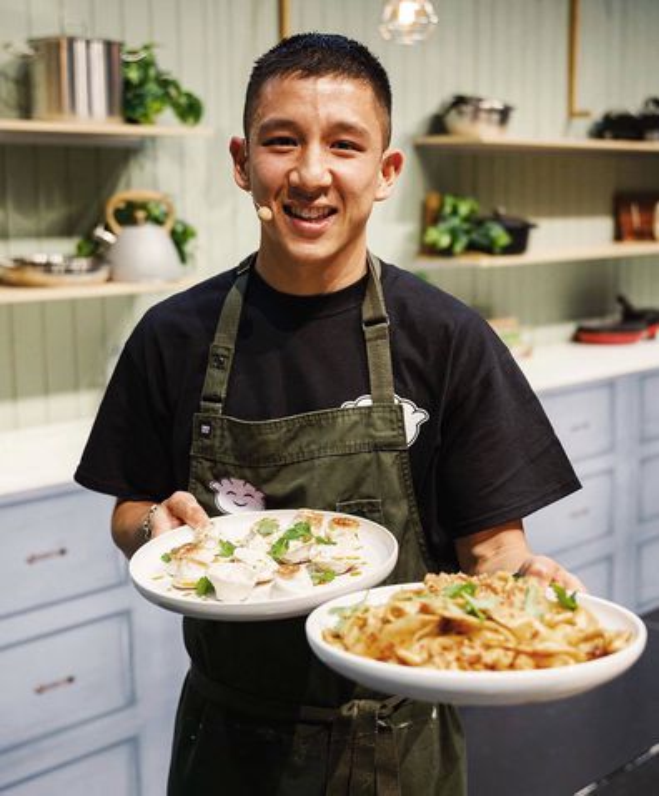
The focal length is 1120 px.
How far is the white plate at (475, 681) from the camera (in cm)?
104.1
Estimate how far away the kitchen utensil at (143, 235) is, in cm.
317.4
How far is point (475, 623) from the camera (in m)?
1.167
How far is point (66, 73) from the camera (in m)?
3.002
